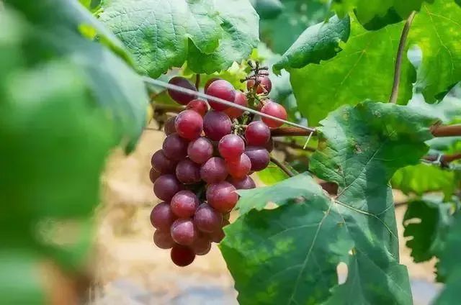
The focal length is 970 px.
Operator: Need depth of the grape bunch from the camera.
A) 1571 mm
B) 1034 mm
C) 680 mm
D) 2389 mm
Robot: C
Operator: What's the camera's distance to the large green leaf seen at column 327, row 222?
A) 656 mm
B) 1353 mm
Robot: A
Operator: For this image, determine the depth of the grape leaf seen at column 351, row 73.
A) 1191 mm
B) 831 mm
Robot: B
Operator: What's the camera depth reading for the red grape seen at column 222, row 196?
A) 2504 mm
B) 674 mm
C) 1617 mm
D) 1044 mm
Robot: B
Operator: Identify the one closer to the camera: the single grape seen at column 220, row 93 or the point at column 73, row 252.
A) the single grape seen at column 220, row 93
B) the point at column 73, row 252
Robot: B
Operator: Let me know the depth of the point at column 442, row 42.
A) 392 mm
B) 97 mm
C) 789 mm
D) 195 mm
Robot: C
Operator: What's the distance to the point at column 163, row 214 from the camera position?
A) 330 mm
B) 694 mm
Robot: B
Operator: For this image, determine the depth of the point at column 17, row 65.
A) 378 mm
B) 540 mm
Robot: A
